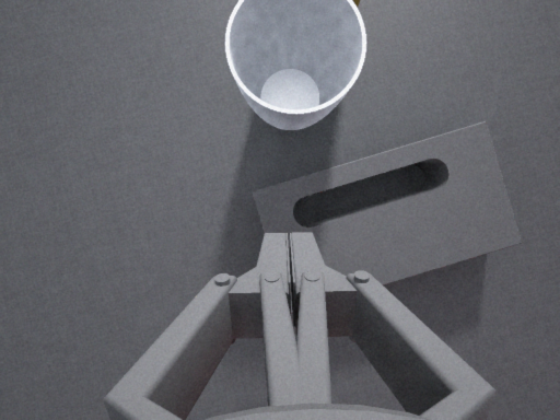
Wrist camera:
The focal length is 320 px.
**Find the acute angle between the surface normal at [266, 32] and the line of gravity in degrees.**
82

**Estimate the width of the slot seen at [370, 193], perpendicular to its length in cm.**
1.5

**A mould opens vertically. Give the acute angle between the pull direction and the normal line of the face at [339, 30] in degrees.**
86

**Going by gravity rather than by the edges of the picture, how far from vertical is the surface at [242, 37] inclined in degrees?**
4

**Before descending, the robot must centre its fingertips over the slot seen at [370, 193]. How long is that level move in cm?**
4.7

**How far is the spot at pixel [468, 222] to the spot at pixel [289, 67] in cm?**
12.0

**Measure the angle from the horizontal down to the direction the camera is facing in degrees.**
90

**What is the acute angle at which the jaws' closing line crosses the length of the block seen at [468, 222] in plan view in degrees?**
16

